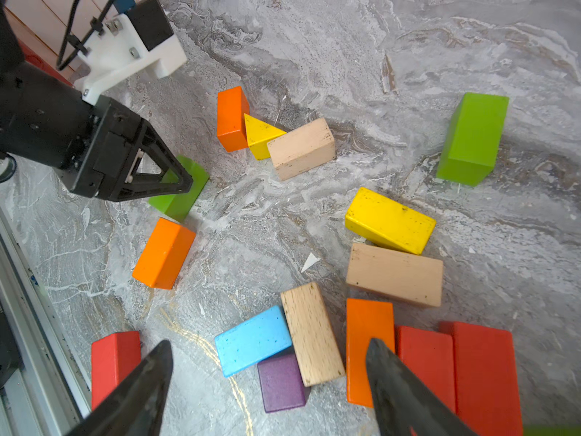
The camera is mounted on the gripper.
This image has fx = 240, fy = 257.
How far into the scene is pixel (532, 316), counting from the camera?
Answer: Around 180 millimetres.
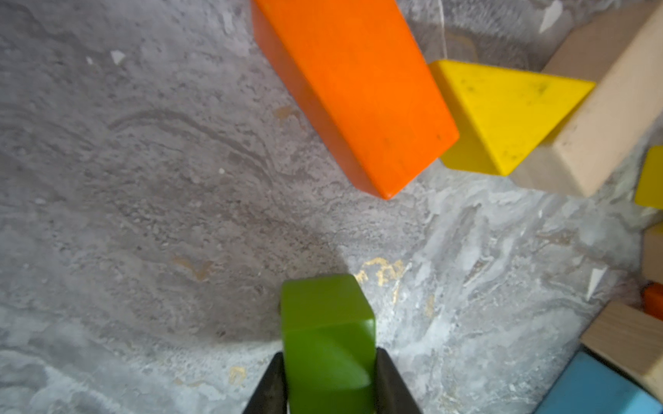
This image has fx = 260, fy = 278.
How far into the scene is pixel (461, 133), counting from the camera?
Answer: Around 82 millimetres.
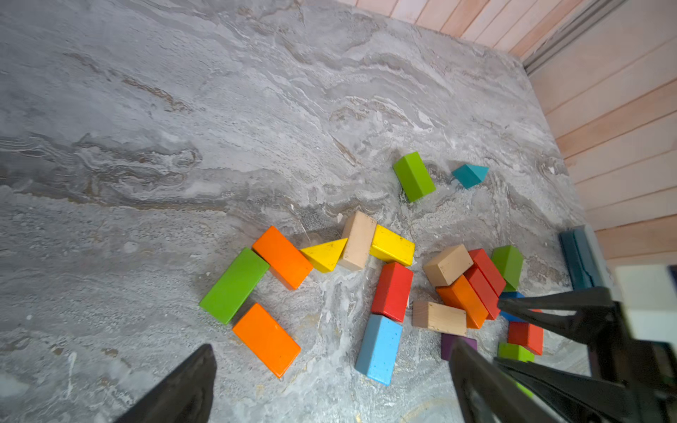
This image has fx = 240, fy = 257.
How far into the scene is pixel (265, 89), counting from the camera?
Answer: Around 312 millimetres.
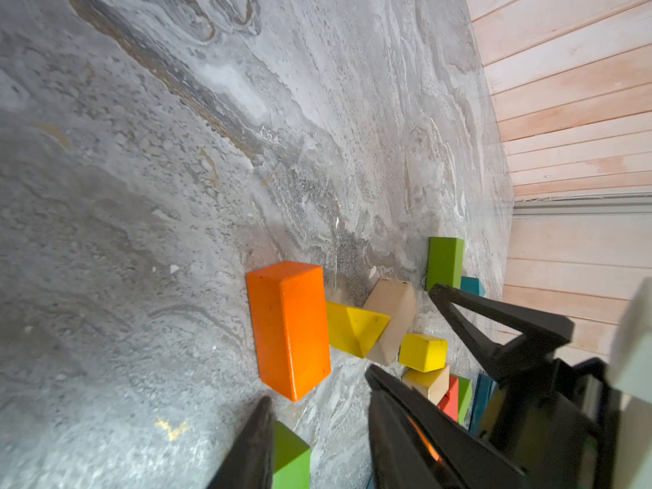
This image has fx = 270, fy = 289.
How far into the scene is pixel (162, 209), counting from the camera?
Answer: Around 110 millimetres.
